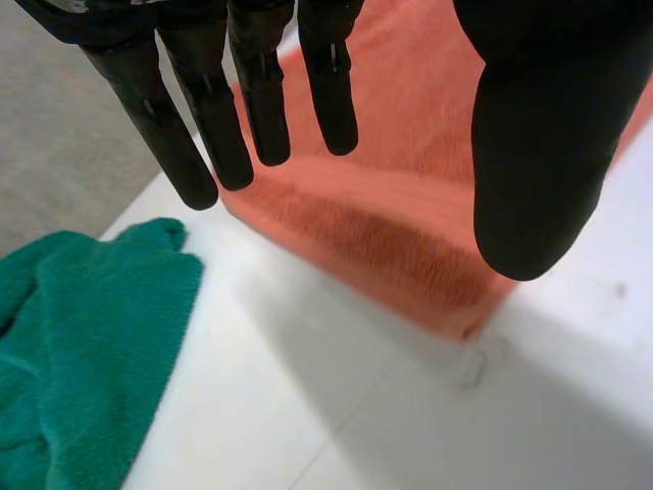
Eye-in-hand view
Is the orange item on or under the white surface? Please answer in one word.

On

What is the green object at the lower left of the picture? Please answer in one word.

Towel

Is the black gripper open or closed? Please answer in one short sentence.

The gripper is open.

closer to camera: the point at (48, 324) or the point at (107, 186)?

point at (48, 324)

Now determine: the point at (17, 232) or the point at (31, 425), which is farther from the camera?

point at (17, 232)

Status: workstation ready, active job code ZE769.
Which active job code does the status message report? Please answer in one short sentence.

The active job code is ZE769.

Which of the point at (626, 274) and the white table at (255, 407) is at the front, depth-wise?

point at (626, 274)

